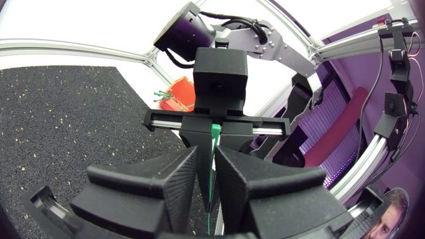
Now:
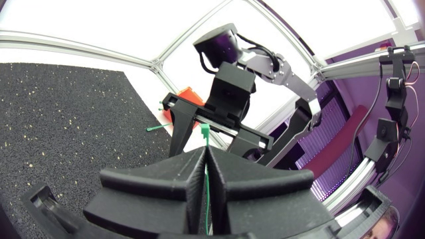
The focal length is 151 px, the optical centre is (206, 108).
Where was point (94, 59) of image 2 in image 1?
[85, 57]
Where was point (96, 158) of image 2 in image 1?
[89, 156]
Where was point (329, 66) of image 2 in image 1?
[327, 46]
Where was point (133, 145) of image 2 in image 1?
[128, 139]
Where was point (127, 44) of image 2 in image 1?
[117, 39]
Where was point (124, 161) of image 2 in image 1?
[119, 157]
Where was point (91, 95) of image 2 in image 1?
[83, 92]
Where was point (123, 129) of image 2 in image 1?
[118, 124]
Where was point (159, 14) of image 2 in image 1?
[148, 6]
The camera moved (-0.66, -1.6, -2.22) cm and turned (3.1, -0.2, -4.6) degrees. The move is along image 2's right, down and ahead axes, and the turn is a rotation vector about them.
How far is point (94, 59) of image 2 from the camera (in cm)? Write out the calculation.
In image 1: (85, 57)
Lens distortion: too large to triangulate
Estimated depth: about 43.3 cm
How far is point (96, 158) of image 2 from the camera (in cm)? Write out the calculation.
In image 1: (89, 156)
Lens distortion: too large to triangulate
Estimated depth: about 22.2 cm
